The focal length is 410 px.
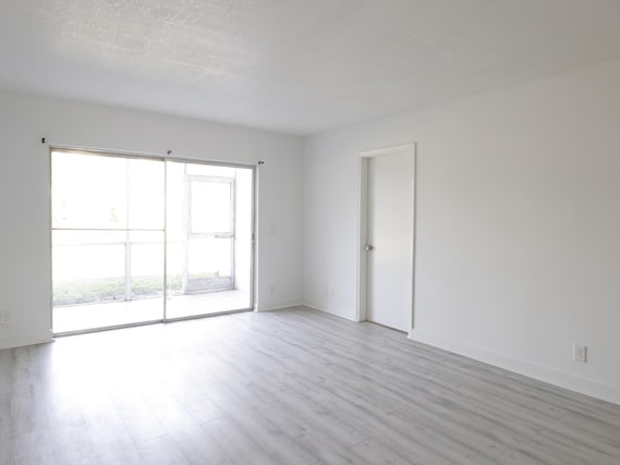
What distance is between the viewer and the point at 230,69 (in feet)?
11.2

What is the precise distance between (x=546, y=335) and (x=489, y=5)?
8.72 ft

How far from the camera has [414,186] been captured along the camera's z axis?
181 inches

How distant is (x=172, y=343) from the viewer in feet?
14.6

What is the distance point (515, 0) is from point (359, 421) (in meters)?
2.73

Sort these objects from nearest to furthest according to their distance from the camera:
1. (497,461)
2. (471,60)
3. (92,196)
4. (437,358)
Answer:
(497,461) → (471,60) → (437,358) → (92,196)

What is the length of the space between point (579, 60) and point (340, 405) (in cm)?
314

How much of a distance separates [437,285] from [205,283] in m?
3.90

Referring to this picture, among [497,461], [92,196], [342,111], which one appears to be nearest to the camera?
[497,461]

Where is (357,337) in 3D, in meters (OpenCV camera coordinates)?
(0.55, 1.21, 4.74)

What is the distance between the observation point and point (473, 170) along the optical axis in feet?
13.3

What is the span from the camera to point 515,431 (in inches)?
105

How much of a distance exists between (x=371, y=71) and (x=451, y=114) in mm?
1261

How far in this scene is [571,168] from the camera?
10.9 ft

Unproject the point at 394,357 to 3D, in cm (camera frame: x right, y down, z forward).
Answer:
(84, 123, 404)

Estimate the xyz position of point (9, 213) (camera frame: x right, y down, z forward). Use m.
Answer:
(-3.07, -0.19, 4.22)

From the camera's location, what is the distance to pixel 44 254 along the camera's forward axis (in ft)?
14.5

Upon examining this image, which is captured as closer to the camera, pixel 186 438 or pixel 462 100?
pixel 186 438

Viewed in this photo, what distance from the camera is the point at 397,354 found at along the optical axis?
413cm

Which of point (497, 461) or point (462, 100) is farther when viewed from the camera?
point (462, 100)

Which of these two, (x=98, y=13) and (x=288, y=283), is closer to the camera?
(x=98, y=13)

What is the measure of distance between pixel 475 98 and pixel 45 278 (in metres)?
4.82

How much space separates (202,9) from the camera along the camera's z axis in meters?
2.42
